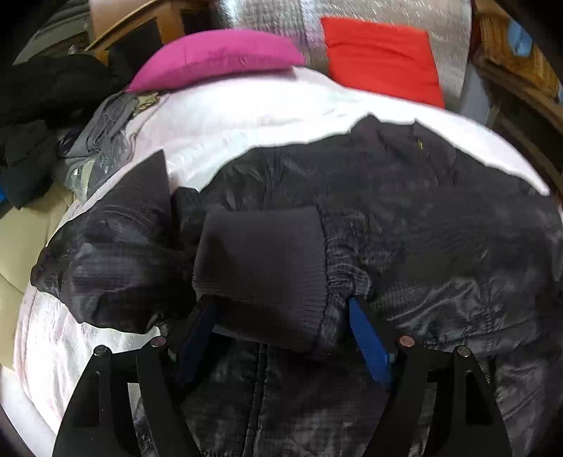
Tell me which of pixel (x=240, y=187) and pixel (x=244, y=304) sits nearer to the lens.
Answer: Pixel (x=244, y=304)
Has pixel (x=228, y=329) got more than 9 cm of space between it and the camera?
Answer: Yes
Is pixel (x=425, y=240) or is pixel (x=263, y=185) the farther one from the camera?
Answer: Pixel (x=263, y=185)
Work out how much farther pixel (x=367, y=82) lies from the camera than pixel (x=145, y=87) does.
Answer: 13.3 cm
